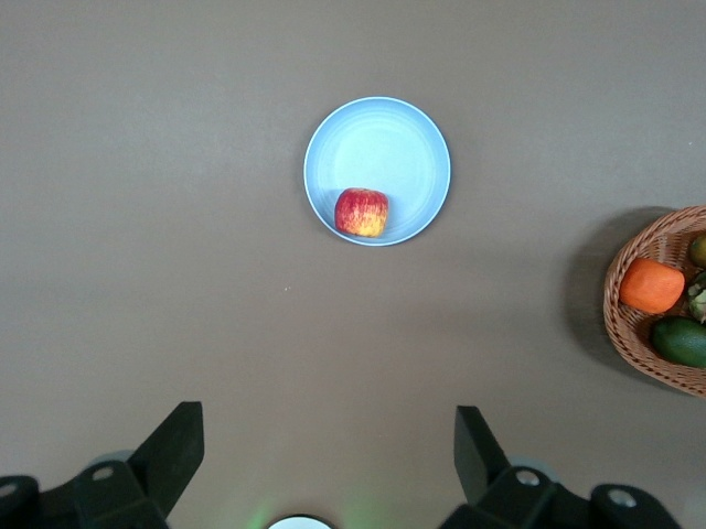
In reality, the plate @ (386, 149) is 7.9 inches wide.
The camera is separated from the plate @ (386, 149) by 23.3 inches.
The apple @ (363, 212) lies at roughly 21.5 inches from the camera.
